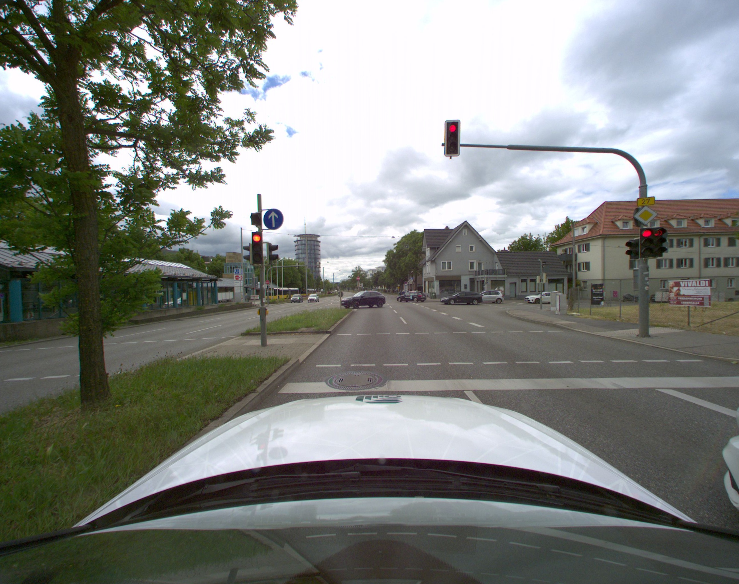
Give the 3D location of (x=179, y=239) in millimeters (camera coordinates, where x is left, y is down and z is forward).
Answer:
(2571, -655, 3647)

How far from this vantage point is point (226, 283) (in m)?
56.6

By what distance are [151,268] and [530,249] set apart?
55.6 meters

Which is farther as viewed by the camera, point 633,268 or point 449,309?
point 633,268

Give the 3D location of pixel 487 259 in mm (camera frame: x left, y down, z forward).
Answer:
(-17712, -4819, 43586)

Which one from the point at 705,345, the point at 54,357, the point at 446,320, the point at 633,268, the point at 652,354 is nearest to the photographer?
the point at 652,354

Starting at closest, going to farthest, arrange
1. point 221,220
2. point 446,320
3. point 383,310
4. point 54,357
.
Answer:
point 221,220 < point 54,357 < point 446,320 < point 383,310

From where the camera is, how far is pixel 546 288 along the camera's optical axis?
3960cm

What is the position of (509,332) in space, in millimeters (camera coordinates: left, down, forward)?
(-4857, 1478, 9960)

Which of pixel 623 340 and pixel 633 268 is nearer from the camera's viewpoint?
pixel 623 340

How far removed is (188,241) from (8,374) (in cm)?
646

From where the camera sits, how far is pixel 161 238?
157 inches

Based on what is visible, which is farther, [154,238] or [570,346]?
[570,346]

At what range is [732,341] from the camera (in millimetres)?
7053

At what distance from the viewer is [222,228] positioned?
3897 millimetres

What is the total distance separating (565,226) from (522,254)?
19.3 meters

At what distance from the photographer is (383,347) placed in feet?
24.4

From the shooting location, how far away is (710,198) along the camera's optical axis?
144 feet

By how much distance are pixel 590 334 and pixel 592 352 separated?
3.32 metres

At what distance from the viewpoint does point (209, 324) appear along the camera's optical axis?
15681 mm

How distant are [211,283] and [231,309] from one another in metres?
3.30

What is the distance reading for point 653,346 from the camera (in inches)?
286

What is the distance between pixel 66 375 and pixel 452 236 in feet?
140
